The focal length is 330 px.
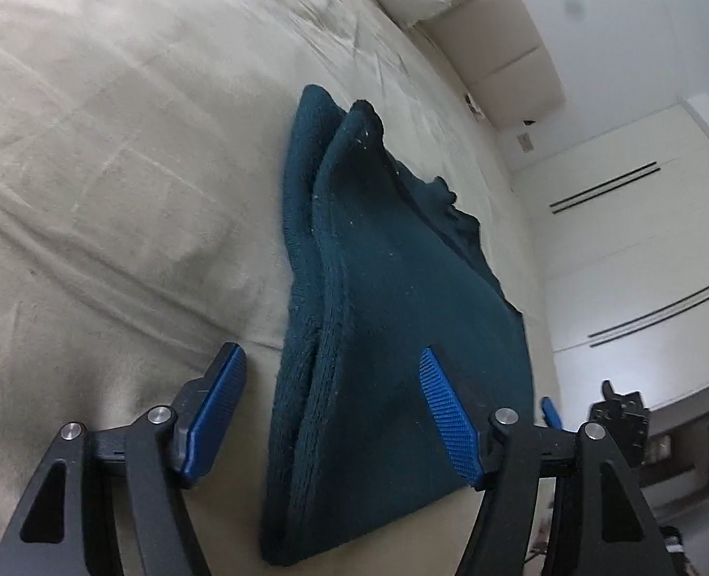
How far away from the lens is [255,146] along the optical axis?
0.447ft

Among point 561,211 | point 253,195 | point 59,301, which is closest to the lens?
point 59,301

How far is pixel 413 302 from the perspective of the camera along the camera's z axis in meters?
0.19

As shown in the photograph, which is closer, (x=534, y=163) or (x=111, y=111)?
(x=111, y=111)

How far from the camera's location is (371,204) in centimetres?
19.4

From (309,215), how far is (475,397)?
106 millimetres

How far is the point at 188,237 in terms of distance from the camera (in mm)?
97

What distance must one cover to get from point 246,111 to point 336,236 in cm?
7.6

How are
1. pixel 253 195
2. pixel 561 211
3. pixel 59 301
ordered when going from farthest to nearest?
pixel 561 211
pixel 253 195
pixel 59 301

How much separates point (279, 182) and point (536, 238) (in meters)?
2.40

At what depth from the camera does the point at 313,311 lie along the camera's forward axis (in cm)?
13.1

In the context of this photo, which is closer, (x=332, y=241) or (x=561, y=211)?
(x=332, y=241)

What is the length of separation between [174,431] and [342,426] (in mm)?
74

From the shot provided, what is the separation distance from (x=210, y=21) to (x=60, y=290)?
0.16 metres

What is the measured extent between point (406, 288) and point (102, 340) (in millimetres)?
158

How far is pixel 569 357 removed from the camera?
1709mm

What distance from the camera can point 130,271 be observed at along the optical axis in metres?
0.08

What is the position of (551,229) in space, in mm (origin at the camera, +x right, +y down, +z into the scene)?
(1421, -392, 2039)

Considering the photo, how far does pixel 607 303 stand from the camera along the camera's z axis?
162.1cm

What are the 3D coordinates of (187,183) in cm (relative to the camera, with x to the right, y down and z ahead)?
(-5.9, -3.6, 10.1)

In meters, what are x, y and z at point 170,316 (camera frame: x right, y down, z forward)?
(-0.054, 0.009, 0.086)

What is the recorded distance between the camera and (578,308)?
5.765 feet

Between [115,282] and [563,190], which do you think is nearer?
[115,282]
